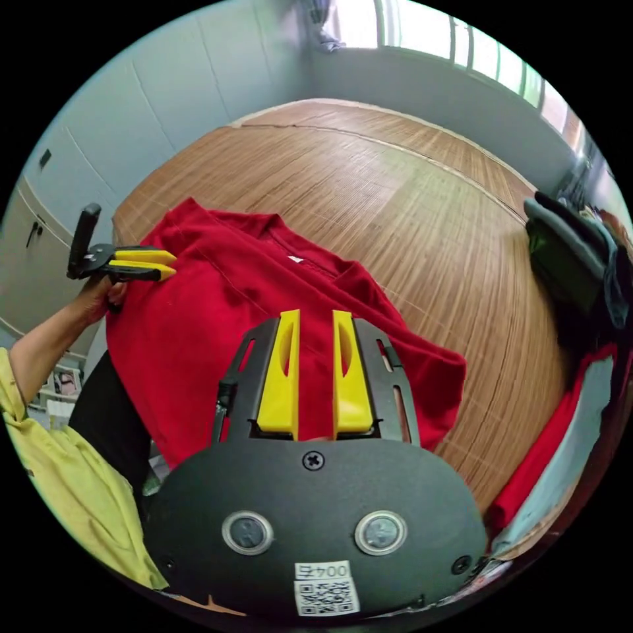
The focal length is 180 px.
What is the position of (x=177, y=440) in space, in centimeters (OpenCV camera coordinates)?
(-19.1, 16.4, 17.8)

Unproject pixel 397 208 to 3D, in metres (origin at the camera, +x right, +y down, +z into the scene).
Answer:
(0.165, -0.229, 0.316)

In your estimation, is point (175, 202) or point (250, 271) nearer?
point (250, 271)

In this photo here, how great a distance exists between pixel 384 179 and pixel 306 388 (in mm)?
472

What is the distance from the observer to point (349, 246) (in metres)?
0.29

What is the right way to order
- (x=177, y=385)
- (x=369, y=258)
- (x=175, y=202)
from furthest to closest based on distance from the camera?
(x=175, y=202), (x=369, y=258), (x=177, y=385)

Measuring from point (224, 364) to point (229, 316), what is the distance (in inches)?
2.52

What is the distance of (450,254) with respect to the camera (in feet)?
0.91

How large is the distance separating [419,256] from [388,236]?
6.5 centimetres

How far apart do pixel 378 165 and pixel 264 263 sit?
42.2cm

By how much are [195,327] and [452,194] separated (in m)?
0.63

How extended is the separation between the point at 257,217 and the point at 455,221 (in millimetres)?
414

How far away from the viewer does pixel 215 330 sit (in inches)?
8.73

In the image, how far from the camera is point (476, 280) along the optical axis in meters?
0.26

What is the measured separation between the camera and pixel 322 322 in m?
0.23

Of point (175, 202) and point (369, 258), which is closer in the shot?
point (369, 258)

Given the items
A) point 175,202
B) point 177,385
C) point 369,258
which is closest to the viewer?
point 177,385

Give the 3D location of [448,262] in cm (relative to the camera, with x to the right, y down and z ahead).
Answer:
(23.5, -10.4, 27.2)

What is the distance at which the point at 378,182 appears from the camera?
1.136ft

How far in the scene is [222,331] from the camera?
0.22 metres

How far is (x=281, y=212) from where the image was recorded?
32.4cm

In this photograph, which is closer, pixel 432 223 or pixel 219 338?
pixel 219 338

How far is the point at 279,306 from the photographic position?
237 millimetres
